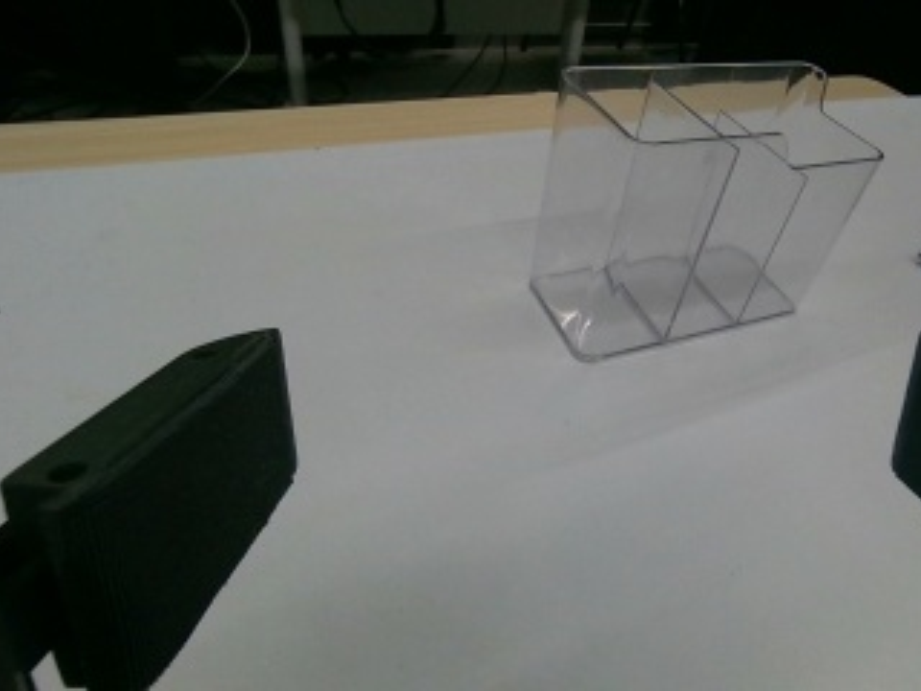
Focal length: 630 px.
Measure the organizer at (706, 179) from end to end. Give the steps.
True size ≈ 13.1 cm
Endpoints: (543, 215), (851, 208)
Apparent size = sqrt((851 - 543)^2 + (215 - 208)^2) = 308 px
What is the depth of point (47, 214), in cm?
28.4
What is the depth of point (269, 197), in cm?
31.8
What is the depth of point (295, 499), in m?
0.20
